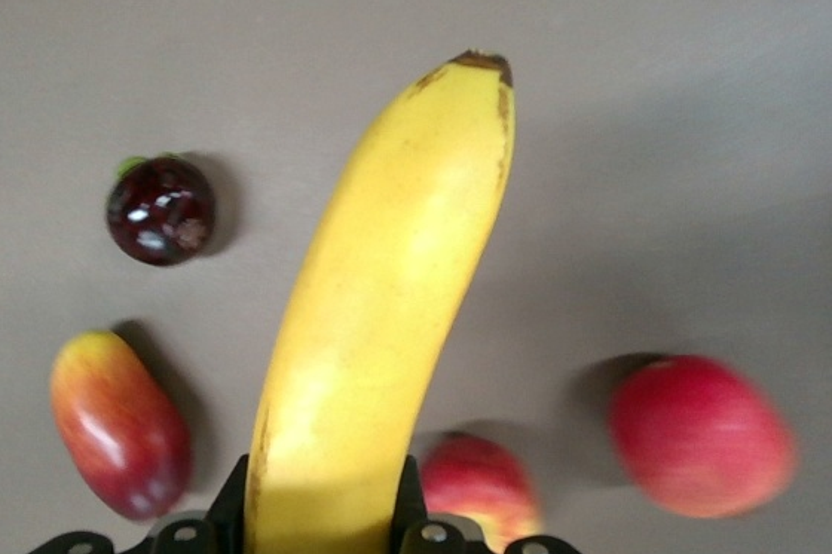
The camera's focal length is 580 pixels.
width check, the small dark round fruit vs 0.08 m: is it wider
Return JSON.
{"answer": false}
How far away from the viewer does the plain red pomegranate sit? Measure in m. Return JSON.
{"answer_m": 0.261}
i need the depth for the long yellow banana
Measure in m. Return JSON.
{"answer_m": 0.119}
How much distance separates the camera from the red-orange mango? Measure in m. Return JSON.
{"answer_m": 0.325}
